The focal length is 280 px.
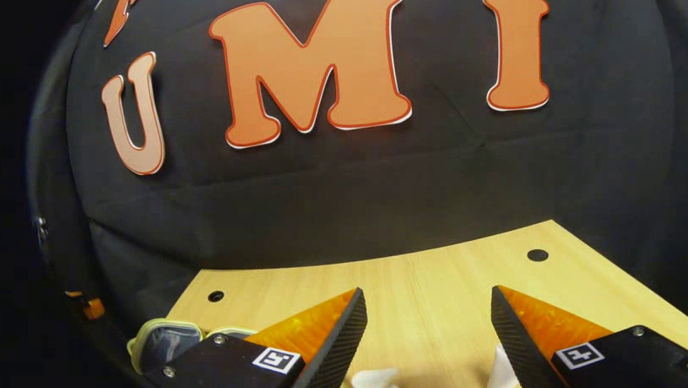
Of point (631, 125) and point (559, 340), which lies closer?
point (559, 340)

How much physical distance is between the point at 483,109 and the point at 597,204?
510mm

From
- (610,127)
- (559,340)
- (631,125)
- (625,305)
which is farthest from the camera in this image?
(610,127)

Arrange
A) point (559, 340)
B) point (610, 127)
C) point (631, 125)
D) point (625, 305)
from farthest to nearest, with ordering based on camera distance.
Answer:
point (610, 127) > point (631, 125) > point (625, 305) > point (559, 340)

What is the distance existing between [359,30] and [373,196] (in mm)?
358

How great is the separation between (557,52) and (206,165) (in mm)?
792

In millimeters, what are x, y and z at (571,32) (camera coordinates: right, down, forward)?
(458, -401, 325)

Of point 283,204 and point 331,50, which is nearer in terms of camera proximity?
point 331,50

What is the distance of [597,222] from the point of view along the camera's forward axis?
0.531 meters

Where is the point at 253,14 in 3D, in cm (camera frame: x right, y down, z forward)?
(-19.3, -34.3, 36.7)

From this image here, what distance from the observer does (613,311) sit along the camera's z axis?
0.847 ft

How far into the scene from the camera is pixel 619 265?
1.587ft

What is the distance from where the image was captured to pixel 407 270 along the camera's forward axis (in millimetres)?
591

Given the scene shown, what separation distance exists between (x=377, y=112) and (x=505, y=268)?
45.8 cm

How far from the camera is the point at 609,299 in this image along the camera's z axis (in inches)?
11.23

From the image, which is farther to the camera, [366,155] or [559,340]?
[366,155]

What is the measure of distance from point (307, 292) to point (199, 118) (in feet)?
1.563

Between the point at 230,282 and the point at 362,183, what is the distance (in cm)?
49.2

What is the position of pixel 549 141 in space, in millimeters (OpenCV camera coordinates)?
(449, -129, 465)

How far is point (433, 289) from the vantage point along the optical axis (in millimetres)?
512

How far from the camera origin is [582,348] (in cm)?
5.1

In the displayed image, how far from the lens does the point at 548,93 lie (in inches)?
16.08

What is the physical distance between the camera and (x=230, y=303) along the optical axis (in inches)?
23.38
